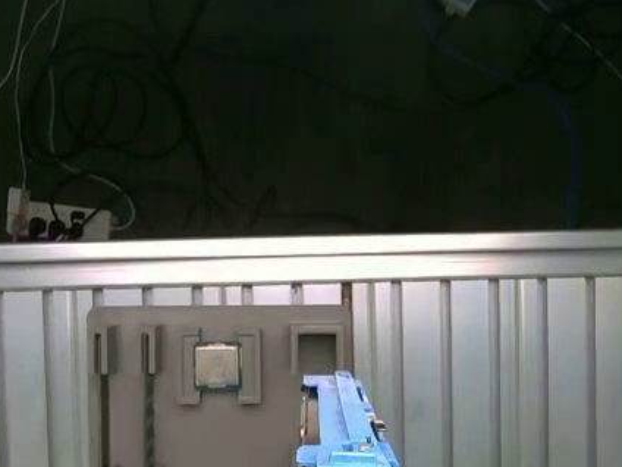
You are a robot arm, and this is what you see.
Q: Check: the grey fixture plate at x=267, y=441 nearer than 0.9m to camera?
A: Yes
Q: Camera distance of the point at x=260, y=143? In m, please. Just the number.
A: 1.32
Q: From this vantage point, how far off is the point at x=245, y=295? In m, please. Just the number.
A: 0.47
